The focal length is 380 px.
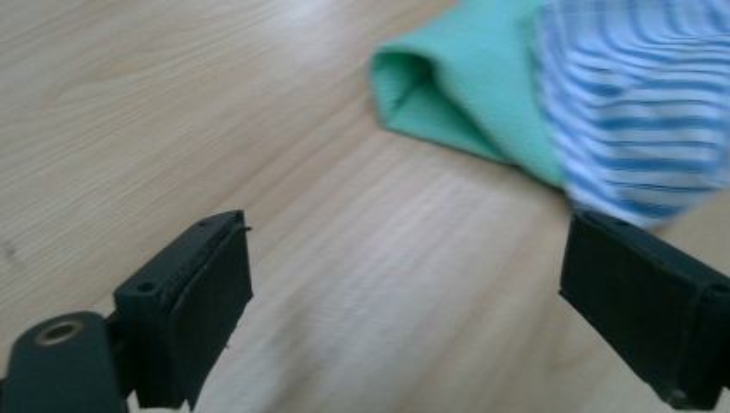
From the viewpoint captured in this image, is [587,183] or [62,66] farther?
[62,66]

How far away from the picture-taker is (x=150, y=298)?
5.9 cm

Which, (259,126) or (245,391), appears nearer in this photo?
(245,391)

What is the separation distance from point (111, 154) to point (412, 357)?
15.4 centimetres

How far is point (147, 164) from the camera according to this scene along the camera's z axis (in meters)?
0.16

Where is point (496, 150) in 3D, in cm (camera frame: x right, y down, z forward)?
(5.6, -2.4, 15.9)

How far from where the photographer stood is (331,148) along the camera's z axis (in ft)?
0.54

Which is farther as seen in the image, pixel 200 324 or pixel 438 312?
pixel 438 312

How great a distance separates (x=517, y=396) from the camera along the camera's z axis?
122mm

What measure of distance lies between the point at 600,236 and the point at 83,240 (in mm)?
176

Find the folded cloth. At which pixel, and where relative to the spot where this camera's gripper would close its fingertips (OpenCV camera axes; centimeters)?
(553, 95), offset (7.3, -5.7, 5.0)

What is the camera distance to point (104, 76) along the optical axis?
185mm

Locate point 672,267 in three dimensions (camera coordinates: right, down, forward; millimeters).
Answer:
(56, 11, 67)

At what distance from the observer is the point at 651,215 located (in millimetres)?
143

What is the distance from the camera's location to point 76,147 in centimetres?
16.7

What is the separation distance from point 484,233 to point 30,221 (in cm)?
18.3

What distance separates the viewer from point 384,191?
0.510 feet

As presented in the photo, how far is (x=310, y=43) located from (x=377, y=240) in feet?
0.38
